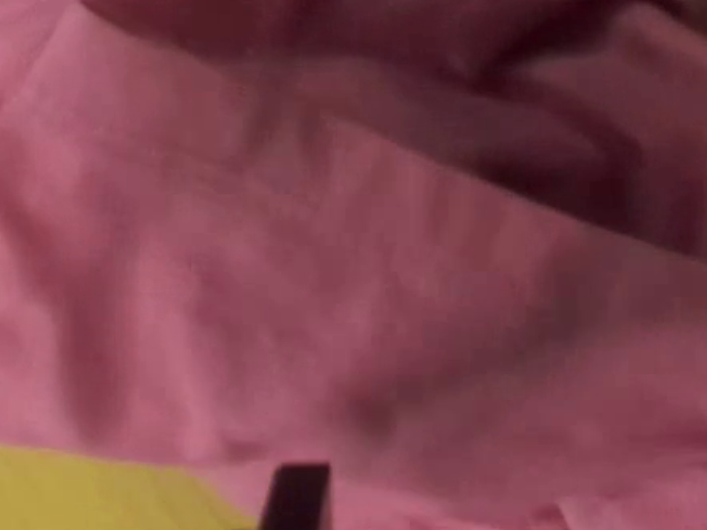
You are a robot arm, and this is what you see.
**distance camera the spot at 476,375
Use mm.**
~169 mm.

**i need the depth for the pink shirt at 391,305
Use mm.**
~168 mm.

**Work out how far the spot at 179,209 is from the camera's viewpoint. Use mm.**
~171 mm.

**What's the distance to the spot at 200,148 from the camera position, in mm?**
~168 mm.

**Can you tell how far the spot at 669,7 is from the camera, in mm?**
~177 mm.

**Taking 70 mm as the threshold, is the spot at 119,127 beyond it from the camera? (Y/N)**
Y.

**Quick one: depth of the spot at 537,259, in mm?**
~165 mm.

